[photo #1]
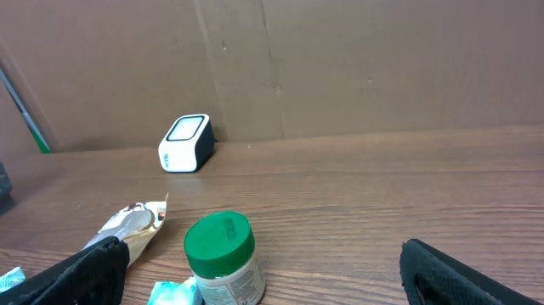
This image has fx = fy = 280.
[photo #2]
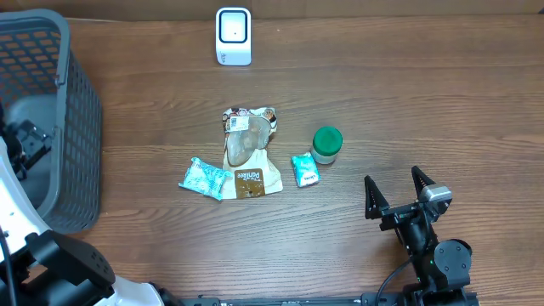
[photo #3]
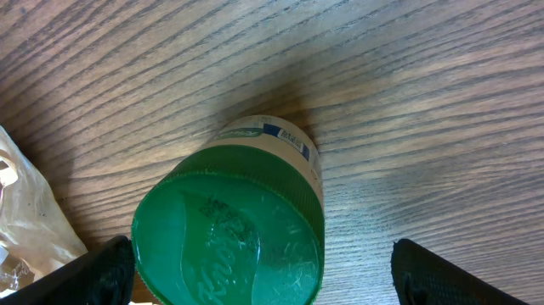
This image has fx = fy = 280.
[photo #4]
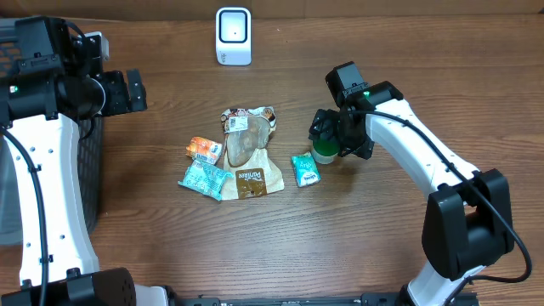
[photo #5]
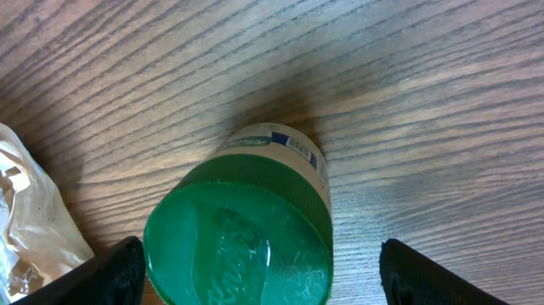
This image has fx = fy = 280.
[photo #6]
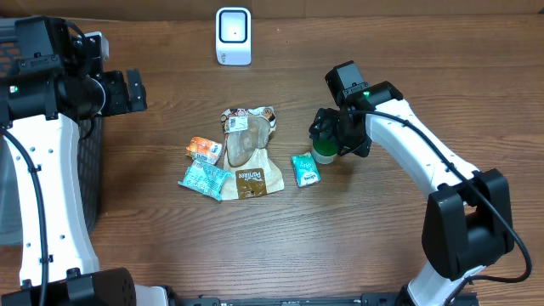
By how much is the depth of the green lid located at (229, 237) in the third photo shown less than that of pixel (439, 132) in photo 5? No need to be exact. 0.06 m
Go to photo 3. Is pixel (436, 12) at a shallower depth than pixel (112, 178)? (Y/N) Y
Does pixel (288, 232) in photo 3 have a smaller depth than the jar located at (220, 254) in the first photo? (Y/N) Y
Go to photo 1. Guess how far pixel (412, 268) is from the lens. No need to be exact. Roughly 0.09 m
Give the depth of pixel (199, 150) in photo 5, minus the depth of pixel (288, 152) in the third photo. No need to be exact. 0.06 m
